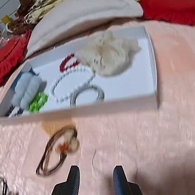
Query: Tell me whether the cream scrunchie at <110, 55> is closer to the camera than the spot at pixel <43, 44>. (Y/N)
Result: Y
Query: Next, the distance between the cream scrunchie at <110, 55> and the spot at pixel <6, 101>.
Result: approx 27.1cm
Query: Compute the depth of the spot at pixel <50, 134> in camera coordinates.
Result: Roughly 23.7cm.
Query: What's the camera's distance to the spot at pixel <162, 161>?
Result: I'd say 14.7cm.
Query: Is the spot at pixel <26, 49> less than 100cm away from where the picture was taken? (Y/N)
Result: Y
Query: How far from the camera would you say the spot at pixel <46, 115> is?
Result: Close to 24.5cm.
